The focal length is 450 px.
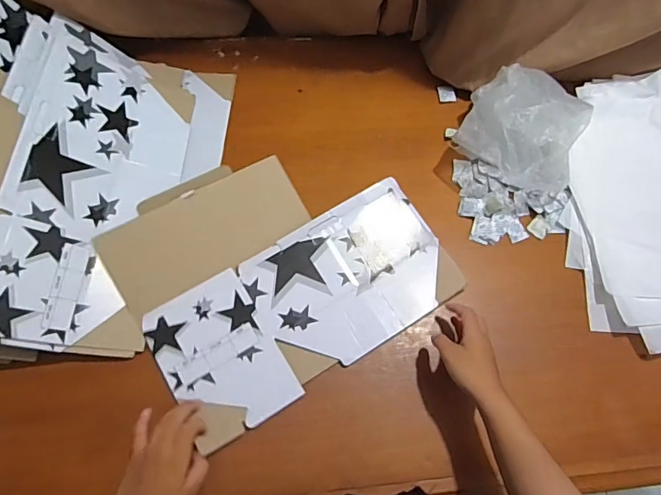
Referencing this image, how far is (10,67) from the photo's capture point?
612mm

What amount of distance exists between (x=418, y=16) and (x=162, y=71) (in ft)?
1.433

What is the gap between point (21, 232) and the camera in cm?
57.2

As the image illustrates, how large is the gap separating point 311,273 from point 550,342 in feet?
1.166

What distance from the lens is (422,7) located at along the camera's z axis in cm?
69.7

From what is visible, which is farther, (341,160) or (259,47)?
(259,47)

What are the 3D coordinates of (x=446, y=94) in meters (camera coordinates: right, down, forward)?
(0.204, -0.269, 0.779)

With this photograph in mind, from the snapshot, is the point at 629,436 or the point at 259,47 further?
the point at 259,47

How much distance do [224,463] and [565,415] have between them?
44.2cm

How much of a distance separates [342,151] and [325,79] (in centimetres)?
15.4

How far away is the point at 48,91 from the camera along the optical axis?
629 mm

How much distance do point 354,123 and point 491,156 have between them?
0.237 meters

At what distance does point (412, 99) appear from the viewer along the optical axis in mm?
782

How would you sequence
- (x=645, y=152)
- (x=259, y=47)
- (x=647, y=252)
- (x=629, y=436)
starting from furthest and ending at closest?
(x=259, y=47)
(x=645, y=152)
(x=647, y=252)
(x=629, y=436)

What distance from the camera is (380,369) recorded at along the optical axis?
604 millimetres

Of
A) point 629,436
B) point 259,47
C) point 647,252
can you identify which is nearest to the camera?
point 629,436

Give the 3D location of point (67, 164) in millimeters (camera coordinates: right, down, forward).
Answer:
(-353, -112, 629)

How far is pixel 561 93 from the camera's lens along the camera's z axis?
25.11 inches

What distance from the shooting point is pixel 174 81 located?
30.42 inches

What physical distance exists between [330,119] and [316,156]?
0.243ft

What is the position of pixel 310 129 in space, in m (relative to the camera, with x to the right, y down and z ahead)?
(-0.032, -0.196, 0.752)

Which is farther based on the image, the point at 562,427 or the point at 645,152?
the point at 645,152

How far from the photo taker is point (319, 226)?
2.172 feet
